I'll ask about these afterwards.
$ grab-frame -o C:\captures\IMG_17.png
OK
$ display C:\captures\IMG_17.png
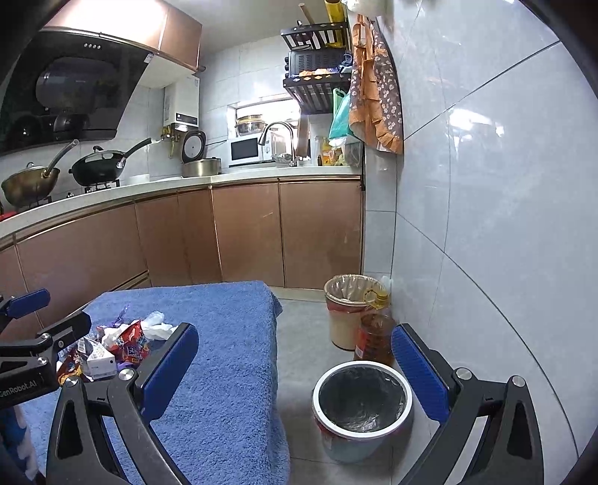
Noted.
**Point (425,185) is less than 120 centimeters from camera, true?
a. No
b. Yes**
b

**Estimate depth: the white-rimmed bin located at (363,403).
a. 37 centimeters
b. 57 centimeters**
b

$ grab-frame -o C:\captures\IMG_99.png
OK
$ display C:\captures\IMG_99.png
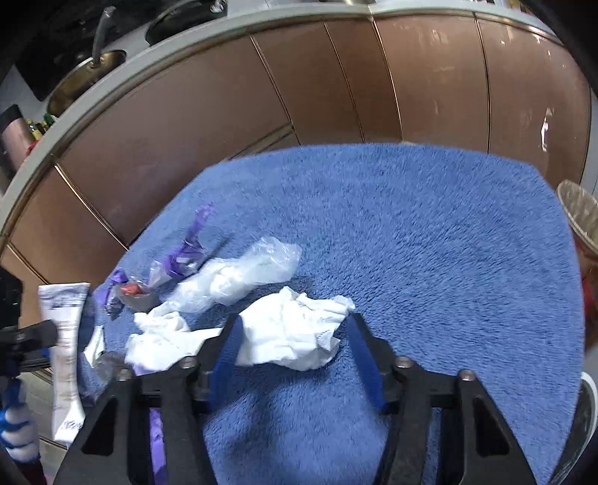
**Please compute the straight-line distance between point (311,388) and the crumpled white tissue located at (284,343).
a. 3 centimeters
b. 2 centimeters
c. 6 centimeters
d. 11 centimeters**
a

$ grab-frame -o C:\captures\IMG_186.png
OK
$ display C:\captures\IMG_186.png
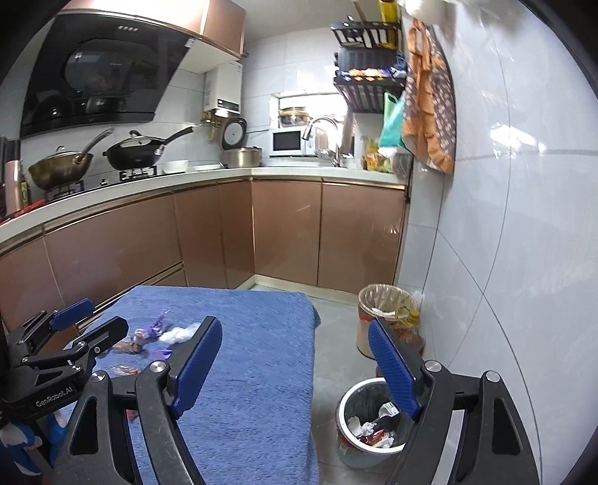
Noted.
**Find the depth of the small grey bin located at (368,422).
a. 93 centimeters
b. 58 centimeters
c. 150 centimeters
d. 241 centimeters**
b

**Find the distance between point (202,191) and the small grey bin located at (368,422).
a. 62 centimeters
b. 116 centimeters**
b

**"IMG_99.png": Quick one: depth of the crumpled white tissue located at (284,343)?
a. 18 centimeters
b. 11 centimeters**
b

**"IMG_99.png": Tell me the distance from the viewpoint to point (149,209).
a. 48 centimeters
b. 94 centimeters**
a

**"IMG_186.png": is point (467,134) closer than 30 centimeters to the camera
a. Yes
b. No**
b

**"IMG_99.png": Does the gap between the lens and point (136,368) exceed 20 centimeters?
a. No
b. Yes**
a

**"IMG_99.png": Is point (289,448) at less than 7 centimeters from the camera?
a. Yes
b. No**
b

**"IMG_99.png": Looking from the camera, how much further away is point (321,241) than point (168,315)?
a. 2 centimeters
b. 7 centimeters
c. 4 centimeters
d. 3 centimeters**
c

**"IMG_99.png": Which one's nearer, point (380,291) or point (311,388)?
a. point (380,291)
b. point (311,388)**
b

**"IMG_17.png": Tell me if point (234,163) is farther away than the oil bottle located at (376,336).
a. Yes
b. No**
a

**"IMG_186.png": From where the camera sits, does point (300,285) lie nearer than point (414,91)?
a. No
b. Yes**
a

